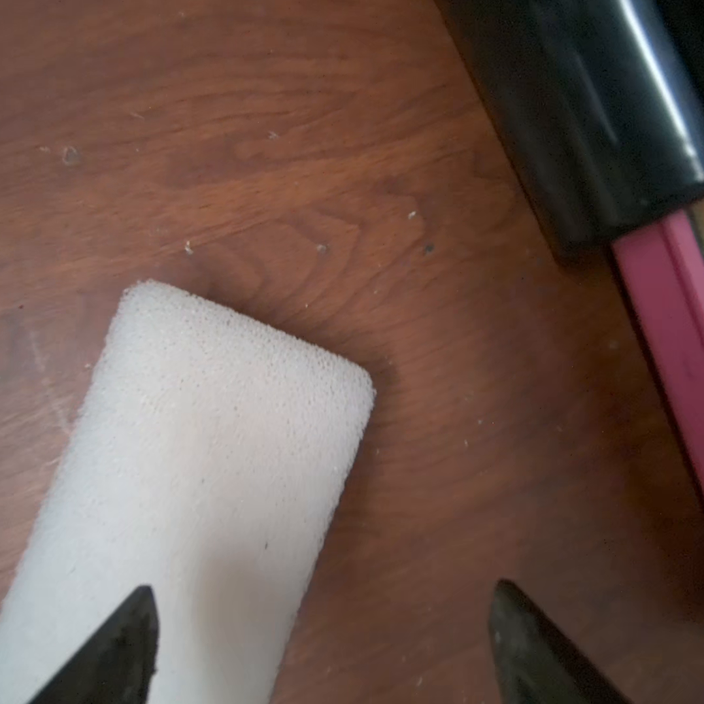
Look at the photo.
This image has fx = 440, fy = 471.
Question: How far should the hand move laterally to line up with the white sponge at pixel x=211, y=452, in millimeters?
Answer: left by 30

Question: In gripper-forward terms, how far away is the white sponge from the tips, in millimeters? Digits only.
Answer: 28

